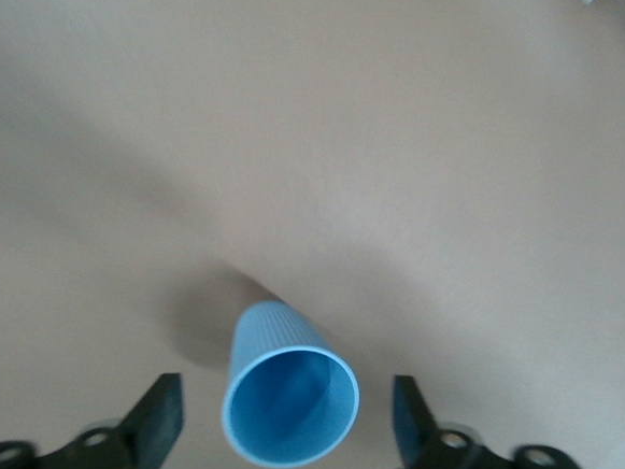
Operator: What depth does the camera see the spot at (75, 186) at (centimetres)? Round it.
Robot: 27 cm
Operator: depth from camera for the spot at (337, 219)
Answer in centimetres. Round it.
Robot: 32 cm
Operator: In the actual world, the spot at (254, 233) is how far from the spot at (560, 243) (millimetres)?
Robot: 273 mm
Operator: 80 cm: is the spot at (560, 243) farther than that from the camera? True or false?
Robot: false
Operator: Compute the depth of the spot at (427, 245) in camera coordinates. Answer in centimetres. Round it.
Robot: 34 cm
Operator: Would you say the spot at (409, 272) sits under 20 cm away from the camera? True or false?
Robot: false
